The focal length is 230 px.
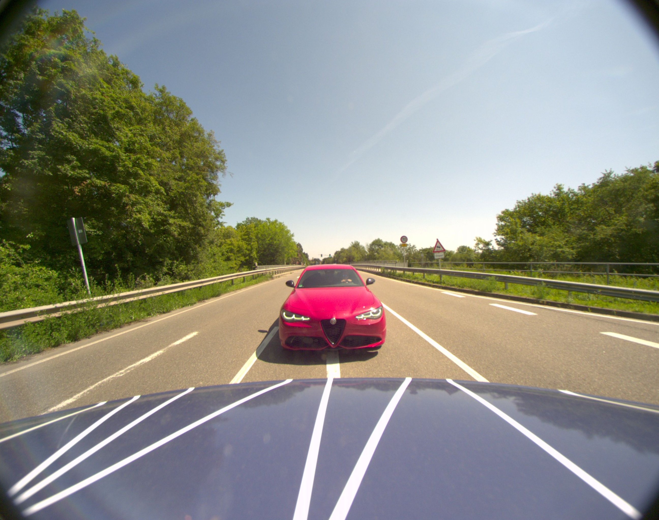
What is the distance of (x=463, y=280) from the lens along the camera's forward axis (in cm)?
1311

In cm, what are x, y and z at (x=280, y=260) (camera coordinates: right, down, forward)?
(-1485, -55, 6851)

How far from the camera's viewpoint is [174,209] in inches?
578

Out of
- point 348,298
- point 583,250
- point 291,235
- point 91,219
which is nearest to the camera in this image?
point 348,298

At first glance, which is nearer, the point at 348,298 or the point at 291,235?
the point at 348,298

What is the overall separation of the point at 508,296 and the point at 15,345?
1321 centimetres

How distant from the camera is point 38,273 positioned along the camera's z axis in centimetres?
690

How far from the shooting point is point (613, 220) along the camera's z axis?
1755 cm

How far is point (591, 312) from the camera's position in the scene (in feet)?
20.3

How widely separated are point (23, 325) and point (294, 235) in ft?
239

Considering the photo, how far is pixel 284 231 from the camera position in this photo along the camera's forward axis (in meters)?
63.9

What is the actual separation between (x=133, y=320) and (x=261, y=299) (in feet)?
15.6

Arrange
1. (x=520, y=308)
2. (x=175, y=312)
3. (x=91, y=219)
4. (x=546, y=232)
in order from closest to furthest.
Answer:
(x=520, y=308)
(x=175, y=312)
(x=91, y=219)
(x=546, y=232)

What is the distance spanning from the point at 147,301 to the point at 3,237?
5293mm

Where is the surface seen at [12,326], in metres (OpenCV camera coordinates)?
(-5.66, 1.13, 4.12)

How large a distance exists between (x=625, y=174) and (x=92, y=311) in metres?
34.4

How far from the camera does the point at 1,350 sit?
4267mm

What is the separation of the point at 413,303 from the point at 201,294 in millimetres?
8662

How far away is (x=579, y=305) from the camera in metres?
6.83

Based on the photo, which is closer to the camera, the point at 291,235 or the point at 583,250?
the point at 583,250

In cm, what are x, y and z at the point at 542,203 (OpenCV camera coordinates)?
(2371, -666, 2597)

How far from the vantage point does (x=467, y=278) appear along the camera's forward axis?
11.1 m

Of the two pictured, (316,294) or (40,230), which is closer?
(316,294)
